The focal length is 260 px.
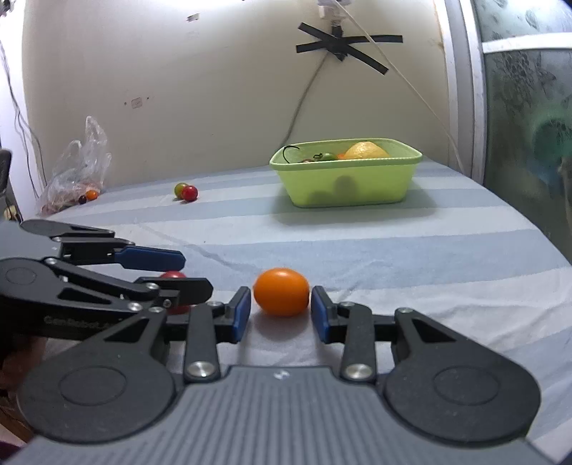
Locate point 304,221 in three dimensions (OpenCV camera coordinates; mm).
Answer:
(25, -8, 270)

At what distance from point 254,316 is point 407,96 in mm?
566

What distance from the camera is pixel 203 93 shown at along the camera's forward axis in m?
0.544

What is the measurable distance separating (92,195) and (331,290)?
68.4 centimetres

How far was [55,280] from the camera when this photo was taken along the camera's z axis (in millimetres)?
92

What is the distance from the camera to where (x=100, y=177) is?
2.026 ft

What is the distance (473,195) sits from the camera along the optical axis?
272 millimetres

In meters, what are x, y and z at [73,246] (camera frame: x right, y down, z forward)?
(-0.143, 0.012, 0.144)

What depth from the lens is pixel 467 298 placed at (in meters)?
0.140

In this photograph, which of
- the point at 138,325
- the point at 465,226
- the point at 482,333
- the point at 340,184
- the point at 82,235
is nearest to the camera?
the point at 138,325

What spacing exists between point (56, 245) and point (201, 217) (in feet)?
0.670

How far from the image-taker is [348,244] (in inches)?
8.72

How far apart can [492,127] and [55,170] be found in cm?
110.0

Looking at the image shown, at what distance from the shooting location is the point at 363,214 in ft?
0.873

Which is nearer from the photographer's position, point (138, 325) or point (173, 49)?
point (138, 325)

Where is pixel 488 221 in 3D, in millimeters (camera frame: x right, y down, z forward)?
(215, -7, 212)

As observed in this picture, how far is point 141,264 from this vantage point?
17.2 cm

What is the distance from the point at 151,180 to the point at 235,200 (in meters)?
0.428

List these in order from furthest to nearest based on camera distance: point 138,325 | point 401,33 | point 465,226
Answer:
point 401,33 → point 465,226 → point 138,325

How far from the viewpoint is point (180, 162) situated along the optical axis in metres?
0.629

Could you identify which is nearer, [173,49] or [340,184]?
[340,184]

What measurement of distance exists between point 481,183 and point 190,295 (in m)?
0.612

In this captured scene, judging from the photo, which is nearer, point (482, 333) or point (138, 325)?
point (138, 325)
